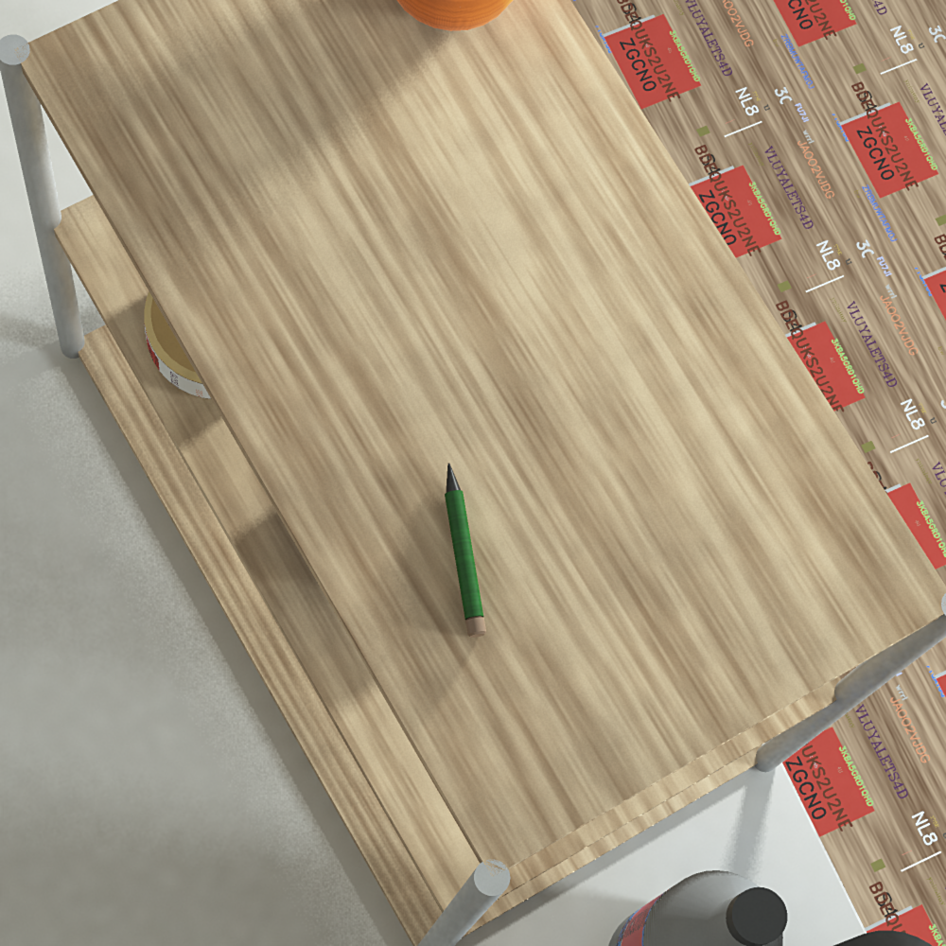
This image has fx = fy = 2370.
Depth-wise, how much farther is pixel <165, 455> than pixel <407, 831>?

The difference in camera distance, pixel <165, 455> minus pixel <407, 831>, is 0.28 metres.

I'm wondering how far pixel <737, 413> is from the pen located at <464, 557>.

From the pen located at <464, 557> to pixel <737, 413> it is 0.16 metres.

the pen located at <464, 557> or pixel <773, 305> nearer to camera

The nearer to the camera, of the pen located at <464, 557> and pixel <773, 305>, is the pen located at <464, 557>.

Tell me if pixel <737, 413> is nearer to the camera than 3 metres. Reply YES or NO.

YES.

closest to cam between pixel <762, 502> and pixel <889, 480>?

Of pixel <762, 502> and pixel <889, 480>, the lower depth value goes to pixel <762, 502>.

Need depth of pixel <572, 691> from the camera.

Pixel <572, 691> appears at a camera distance of 1.13 metres.

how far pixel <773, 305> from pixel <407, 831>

Pixel <407, 831> lies at a distance from pixel <773, 305> of about 1.35 metres.

